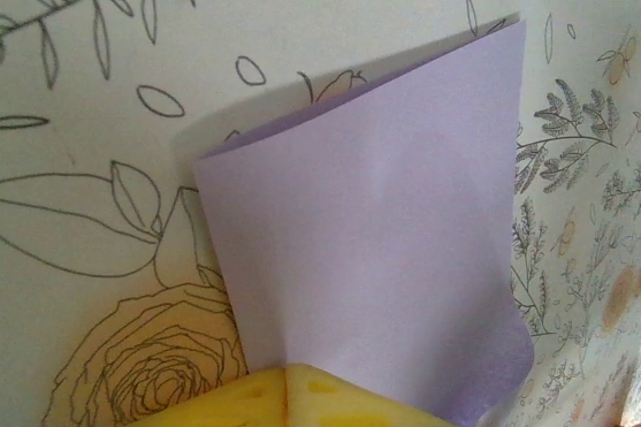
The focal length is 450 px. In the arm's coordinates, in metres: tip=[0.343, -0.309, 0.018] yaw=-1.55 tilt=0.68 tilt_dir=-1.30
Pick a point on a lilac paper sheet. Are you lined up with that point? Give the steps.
Lilac paper sheet: at (360, 215)
Where the gripper would land if it went straight down: (282, 385)
Error right in the picture ≈ 0.019 m
Error up in the picture ≈ 0.034 m
Picture right, in the arm's axes = (cos(yaw), sin(yaw)) = (cos(-1.55), sin(-1.55)) = (0.021, -1.000)
Picture up, in the arm's axes = (-sin(yaw), cos(yaw)) = (1.000, 0.021)
Move = error right * picture right + error up * picture up = 0.019 * (0.021, -1.000) + 0.034 * (1.000, 0.021) = (0.034, -0.018) m
Target = tip + move = (0.343, -0.309) + (0.034, -0.018) = (0.377, -0.327) m
Distance to move = sqrt(0.034^2 + (-0.018)^2) = 0.038 m
Lined up (within 0.02 m)? 0.038 >= 0.02, so no
